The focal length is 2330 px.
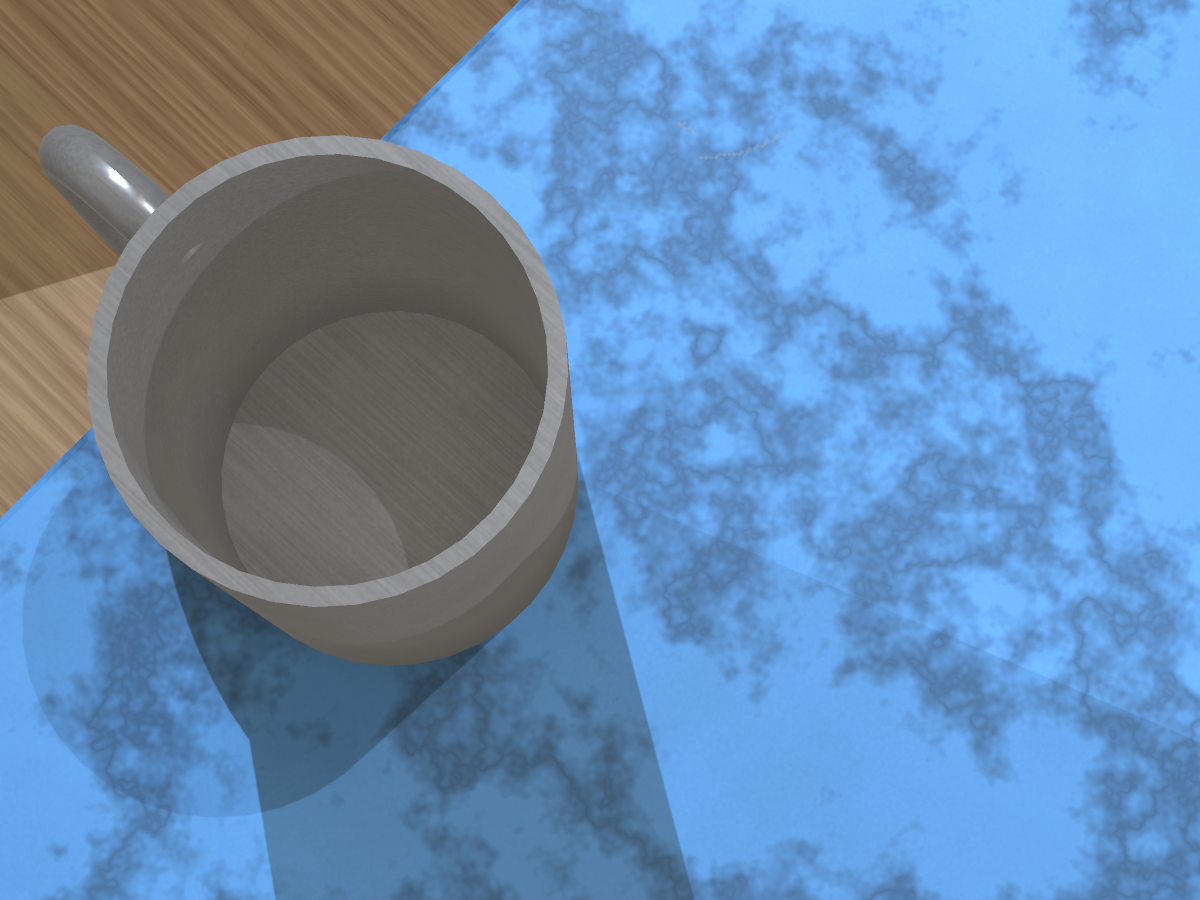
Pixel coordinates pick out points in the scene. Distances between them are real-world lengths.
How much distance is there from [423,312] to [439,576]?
0.123 meters

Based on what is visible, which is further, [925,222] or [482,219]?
[925,222]

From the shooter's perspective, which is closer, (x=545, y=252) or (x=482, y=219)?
(x=482, y=219)

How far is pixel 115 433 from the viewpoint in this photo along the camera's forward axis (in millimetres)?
351

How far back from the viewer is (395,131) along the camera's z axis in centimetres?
47.1

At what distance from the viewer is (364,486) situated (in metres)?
0.454

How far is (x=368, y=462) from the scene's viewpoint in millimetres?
455

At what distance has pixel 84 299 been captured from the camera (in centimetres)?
143.1

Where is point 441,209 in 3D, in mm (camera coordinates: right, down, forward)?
(-25, -39, 373)

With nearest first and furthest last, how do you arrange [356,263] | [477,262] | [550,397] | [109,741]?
1. [550,397]
2. [477,262]
3. [356,263]
4. [109,741]

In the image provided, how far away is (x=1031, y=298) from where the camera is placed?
0.464 meters

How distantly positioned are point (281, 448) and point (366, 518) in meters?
0.022

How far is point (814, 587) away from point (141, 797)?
0.447 ft

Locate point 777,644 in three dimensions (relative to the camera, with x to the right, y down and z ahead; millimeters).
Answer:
(34, 38, 453)

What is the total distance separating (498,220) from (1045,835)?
174mm

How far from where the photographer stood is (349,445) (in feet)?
1.496

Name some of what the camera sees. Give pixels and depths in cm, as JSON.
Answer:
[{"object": "mug", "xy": [332, 387], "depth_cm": 45.8}]

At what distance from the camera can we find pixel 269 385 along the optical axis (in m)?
0.458
